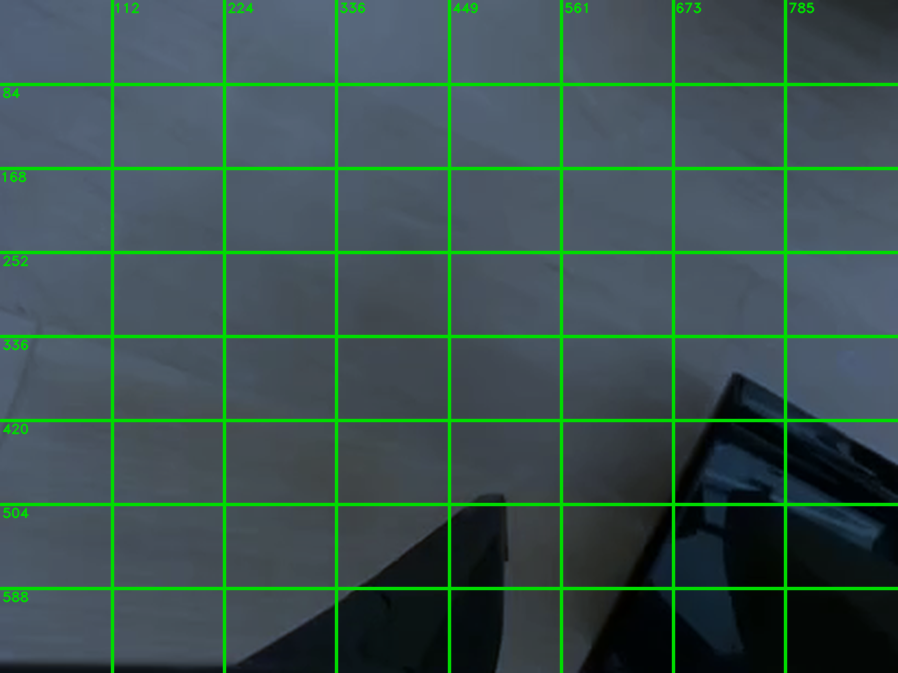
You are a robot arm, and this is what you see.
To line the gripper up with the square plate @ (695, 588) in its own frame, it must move 0.022 m down.
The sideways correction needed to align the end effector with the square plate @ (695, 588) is 0.018 m to the right.
